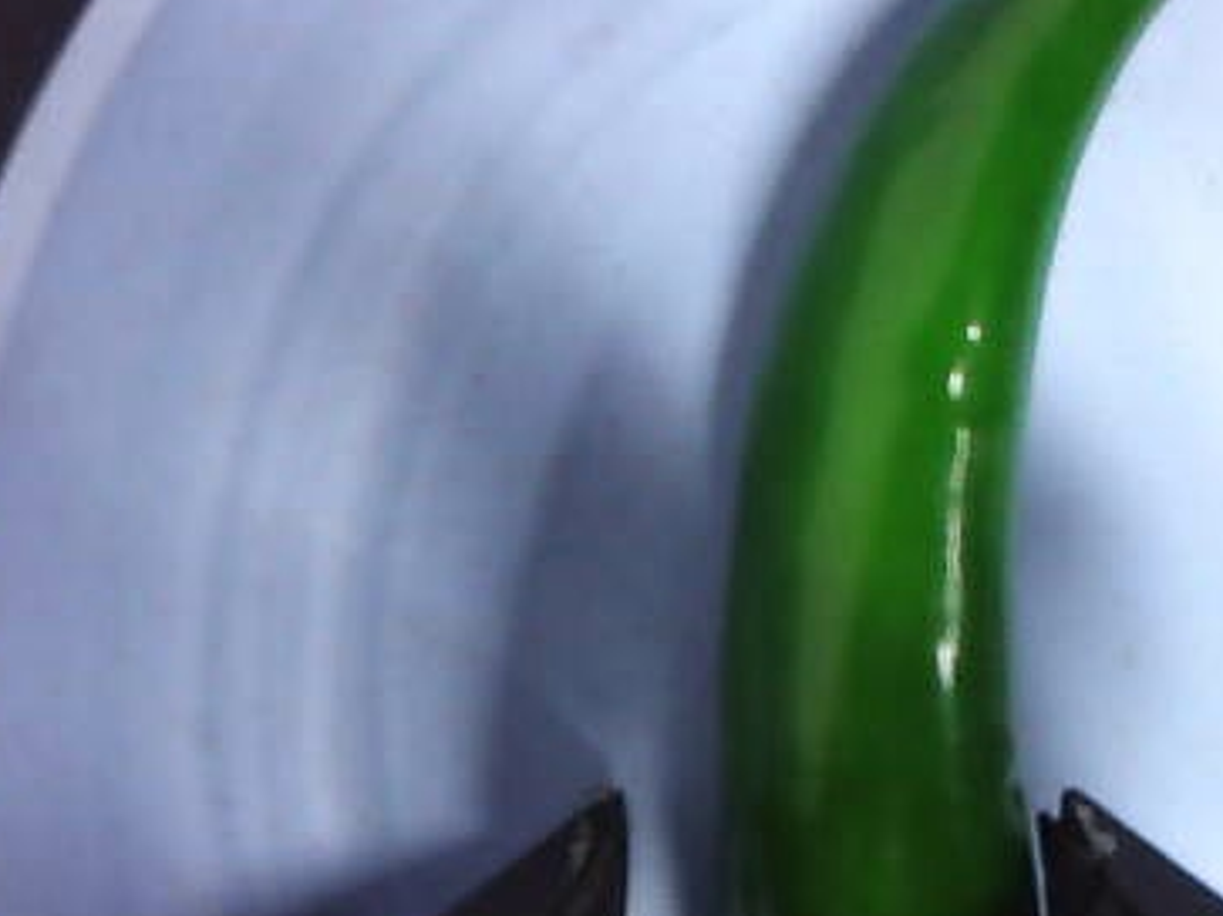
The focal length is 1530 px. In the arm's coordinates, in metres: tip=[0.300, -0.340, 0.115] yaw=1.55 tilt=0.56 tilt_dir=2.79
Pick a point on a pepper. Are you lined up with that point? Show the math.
Pepper: pixel (921, 500)
Spot straight below the gripper: (839, 846)
Offset right in the picture ≈ 0.003 m
Offset up in the picture ≈ 0.028 m
Picture right, in the arm's axes = (cos(yaw), sin(yaw)) = (cos(1.55), sin(1.55)) = (0.021, 1.000)
Picture up, in the arm's axes = (-sin(yaw), cos(yaw)) = (-1.000, 0.021)
Move = offset right × picture right + offset up × picture up = 0.003 × (0.021, 1.000) + 0.028 × (-1.000, 0.021) = (-0.028, 0.004) m
New position = tip + move = (0.300, -0.340) + (-0.028, 0.004) = (0.272, -0.336) m
Distance to move = √((-0.028)² + 0.004²) = 0.028 m
Lined up (within 0.02 m)? 0.028 ≥ 0.02, so no
